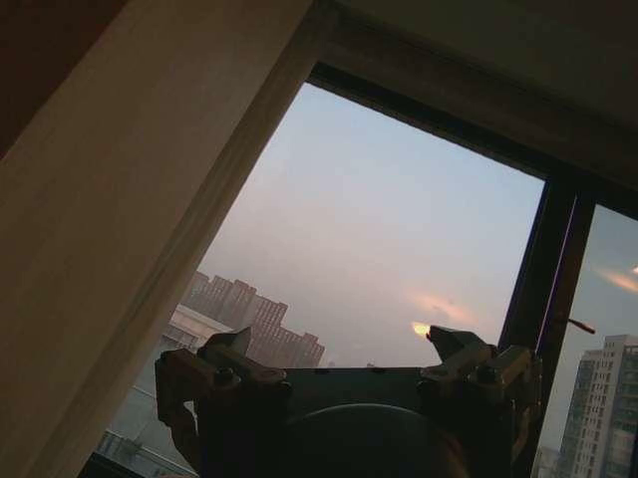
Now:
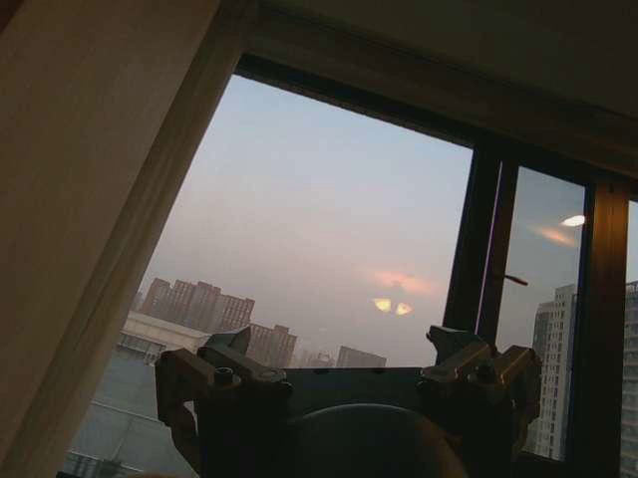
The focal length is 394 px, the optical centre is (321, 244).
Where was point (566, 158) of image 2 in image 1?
out of view
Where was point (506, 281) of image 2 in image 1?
[570, 326]
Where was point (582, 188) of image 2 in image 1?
out of view
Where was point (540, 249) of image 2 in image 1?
[610, 297]
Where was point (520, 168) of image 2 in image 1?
[597, 207]
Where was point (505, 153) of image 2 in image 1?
[582, 189]
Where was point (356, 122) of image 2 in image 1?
[424, 141]
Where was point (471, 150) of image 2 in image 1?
[542, 182]
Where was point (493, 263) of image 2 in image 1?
[556, 306]
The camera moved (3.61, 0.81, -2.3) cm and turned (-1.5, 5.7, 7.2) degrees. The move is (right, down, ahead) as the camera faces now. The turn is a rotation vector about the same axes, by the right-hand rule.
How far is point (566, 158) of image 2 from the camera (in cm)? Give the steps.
Match in image 1: out of view, so can't triangulate
Depth ~ 118.5 cm
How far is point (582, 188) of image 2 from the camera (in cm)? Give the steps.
Match in image 1: out of view, so can't triangulate
Depth ~ 118.5 cm
